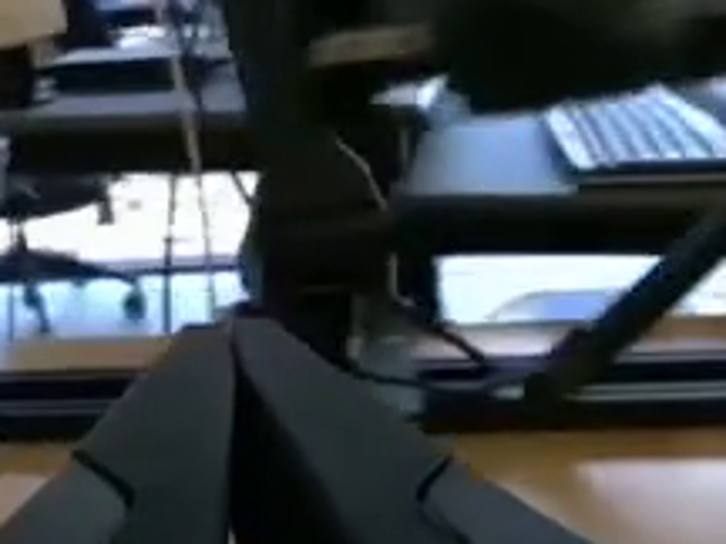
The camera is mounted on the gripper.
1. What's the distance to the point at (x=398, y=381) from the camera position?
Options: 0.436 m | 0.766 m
0.766 m
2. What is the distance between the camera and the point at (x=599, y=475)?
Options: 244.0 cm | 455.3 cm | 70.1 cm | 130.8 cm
70.1 cm
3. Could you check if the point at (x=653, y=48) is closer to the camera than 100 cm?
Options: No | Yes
Yes
